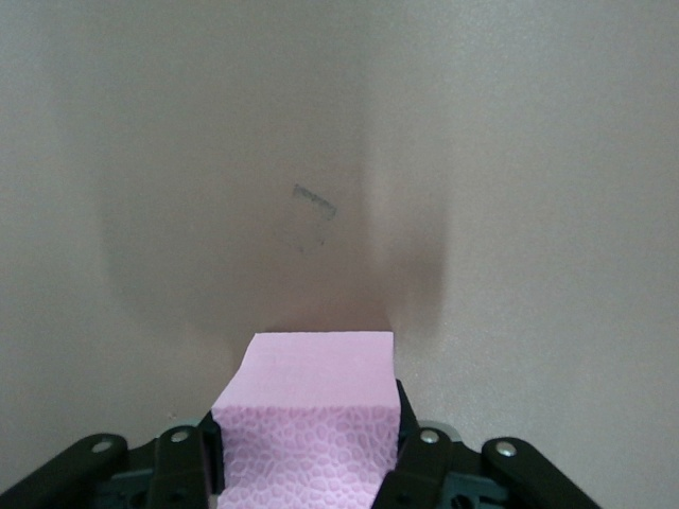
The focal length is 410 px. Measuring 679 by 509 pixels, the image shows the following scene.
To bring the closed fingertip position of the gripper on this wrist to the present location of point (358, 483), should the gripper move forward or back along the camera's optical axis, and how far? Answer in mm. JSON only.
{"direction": "back", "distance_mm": 41}

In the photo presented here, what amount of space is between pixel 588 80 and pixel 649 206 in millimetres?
54

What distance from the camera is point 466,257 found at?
0.546ft

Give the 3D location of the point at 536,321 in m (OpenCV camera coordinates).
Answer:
(0.079, 0.026, 0.168)

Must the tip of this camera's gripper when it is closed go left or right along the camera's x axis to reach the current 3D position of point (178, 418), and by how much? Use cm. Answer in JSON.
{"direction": "left", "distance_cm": 6.5}

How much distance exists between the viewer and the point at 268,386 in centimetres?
13.3

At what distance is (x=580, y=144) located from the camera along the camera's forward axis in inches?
6.16

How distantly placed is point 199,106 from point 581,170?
0.504ft

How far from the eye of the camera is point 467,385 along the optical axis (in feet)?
0.572

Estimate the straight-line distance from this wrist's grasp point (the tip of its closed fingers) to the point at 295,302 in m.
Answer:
0.046

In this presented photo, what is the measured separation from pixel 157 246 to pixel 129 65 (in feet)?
0.246

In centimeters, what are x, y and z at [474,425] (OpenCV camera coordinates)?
(5.7, 7.2, 17.7)

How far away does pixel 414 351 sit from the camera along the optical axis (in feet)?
0.571

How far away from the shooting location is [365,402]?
124 millimetres

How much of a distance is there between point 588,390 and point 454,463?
0.098m

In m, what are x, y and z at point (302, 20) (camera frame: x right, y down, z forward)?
(-0.016, -0.093, 0.159)

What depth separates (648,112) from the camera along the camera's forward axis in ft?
0.501

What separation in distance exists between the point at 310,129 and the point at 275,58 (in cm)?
3.1

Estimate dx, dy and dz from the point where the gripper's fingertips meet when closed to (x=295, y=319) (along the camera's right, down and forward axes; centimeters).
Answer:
(-1.0, -3.6, 1.2)

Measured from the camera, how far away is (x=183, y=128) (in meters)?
0.169

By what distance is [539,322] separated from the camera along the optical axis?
0.551ft

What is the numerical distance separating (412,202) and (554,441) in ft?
0.393
